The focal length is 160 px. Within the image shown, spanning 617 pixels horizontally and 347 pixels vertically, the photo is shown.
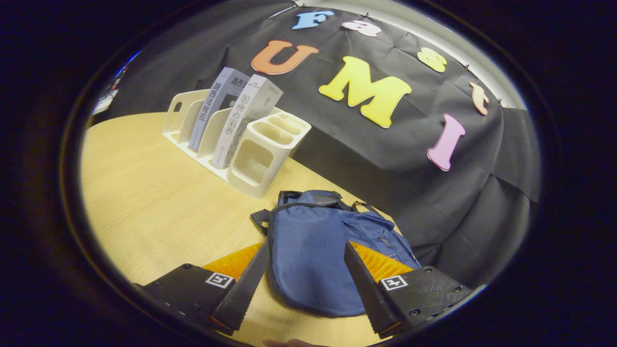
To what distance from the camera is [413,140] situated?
0.557 m

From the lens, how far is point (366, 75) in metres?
0.523

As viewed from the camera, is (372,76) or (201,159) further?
(372,76)

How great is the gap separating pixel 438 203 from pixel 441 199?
0.028 metres

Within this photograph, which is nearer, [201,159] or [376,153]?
[201,159]

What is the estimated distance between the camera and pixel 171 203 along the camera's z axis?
0.188 metres

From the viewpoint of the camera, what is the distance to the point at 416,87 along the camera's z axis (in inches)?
18.53

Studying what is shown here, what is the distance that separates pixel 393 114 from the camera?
21.90 inches

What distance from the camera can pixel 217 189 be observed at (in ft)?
0.938

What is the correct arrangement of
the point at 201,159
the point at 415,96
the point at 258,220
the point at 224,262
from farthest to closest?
the point at 415,96 > the point at 201,159 > the point at 258,220 > the point at 224,262

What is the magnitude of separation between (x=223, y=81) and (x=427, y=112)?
812 mm

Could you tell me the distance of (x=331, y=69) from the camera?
0.549 metres

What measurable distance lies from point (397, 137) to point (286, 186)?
537 millimetres

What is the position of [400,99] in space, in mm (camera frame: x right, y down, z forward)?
(438, -465, 520)

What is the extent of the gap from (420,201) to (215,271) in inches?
33.24

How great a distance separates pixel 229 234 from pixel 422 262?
1.032 meters

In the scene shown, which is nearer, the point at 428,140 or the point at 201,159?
the point at 201,159

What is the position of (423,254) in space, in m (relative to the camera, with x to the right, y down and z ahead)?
(0.712, 0.455, 0.667)

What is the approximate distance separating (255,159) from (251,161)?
0.037ft

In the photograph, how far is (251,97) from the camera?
0.256m

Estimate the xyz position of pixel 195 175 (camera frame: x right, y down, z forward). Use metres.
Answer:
(-0.232, -0.030, 0.277)

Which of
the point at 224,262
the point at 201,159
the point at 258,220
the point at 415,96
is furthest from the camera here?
the point at 415,96

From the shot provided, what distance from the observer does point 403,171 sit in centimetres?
61.7
